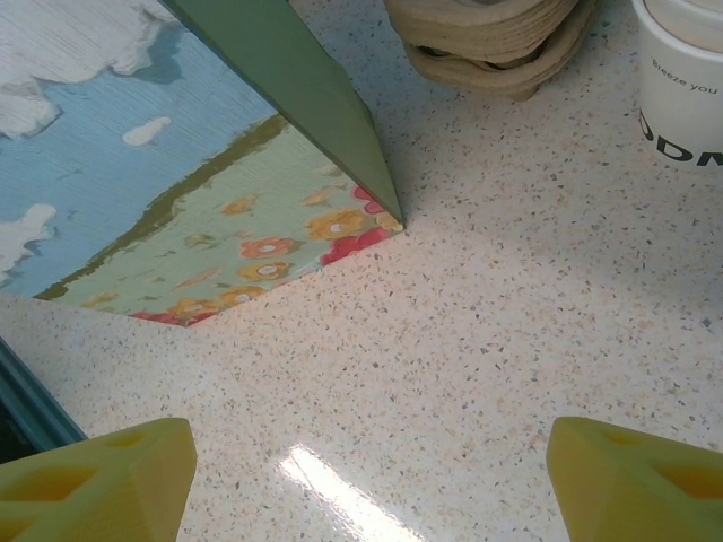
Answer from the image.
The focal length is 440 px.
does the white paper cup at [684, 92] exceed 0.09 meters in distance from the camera Yes.
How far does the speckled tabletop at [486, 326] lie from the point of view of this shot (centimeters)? 26.5 centimeters or so.
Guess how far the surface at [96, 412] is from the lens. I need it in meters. I'd estimate 0.401 meters.
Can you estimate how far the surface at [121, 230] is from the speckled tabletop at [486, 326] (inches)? Just about 8.2 inches.
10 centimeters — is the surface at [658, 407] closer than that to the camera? No.
